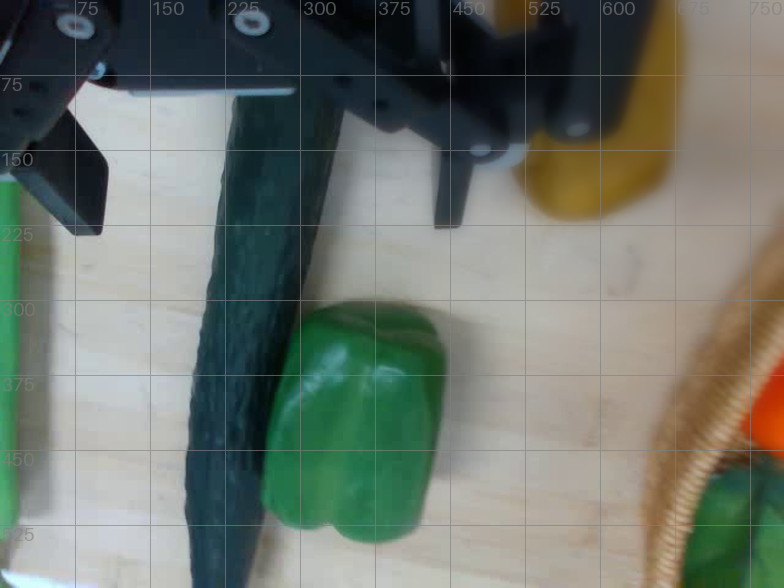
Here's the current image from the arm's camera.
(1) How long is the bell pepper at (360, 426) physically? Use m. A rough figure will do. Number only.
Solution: 0.08
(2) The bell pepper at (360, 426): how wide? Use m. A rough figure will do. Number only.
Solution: 0.06
